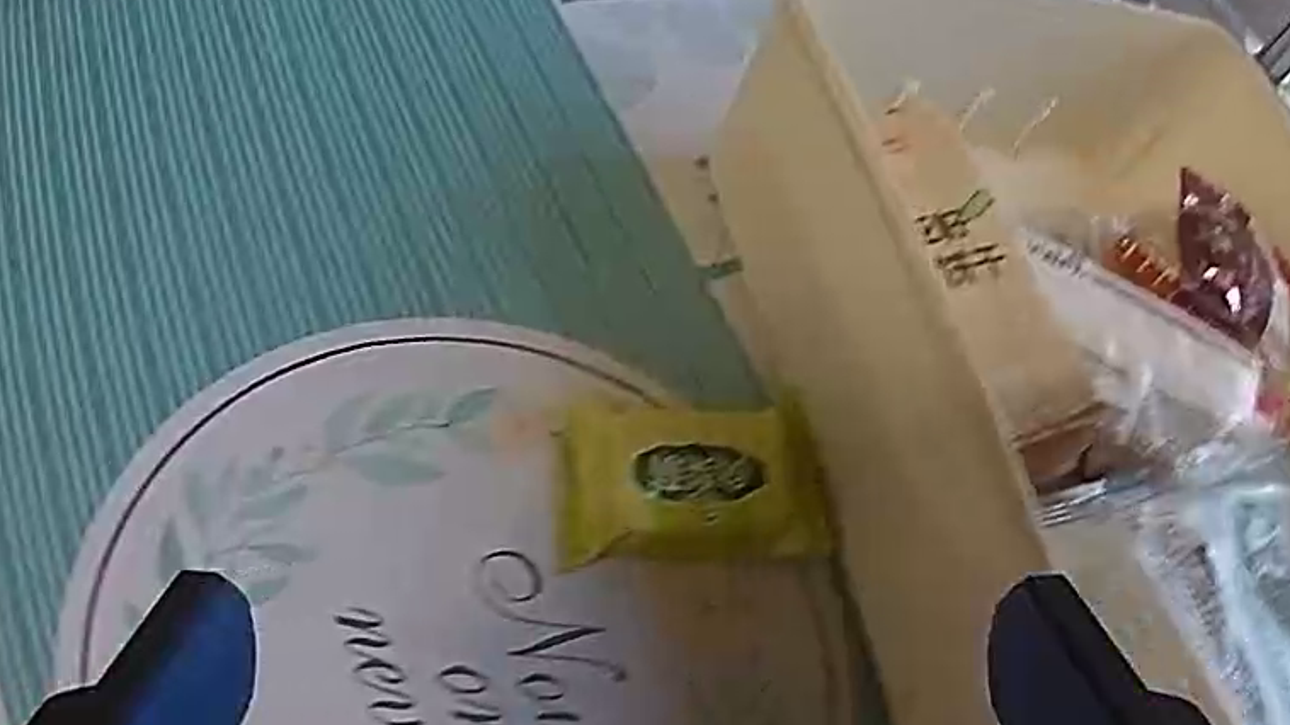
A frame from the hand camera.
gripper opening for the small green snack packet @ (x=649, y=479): 41 mm
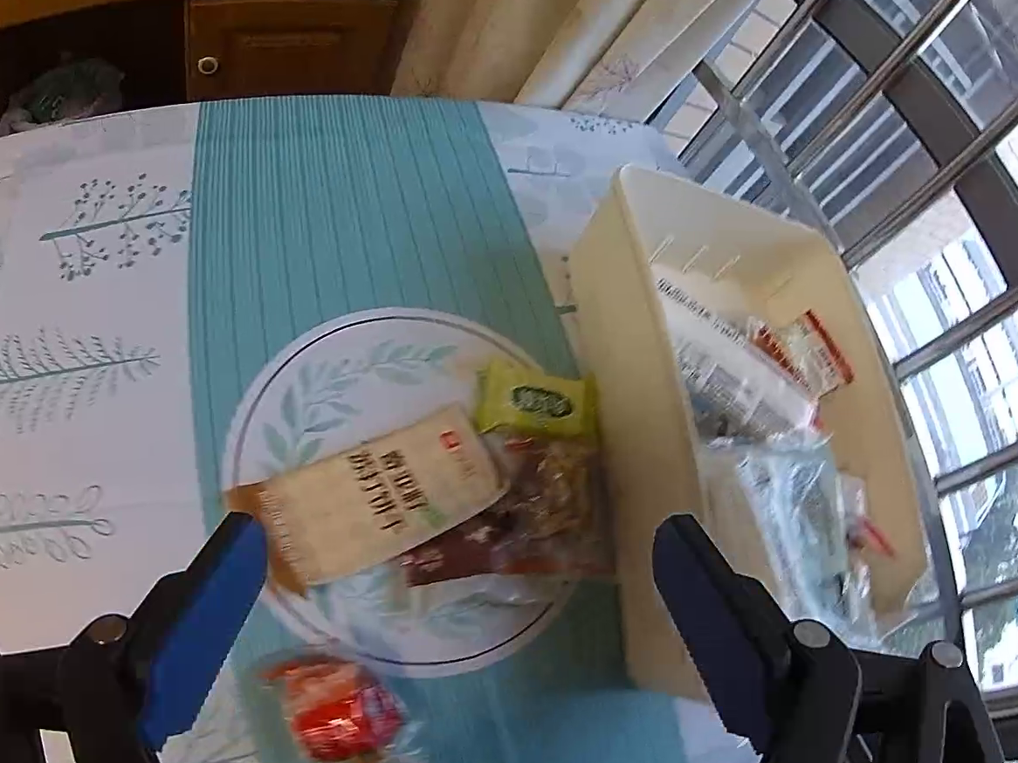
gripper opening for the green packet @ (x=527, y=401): 36 mm
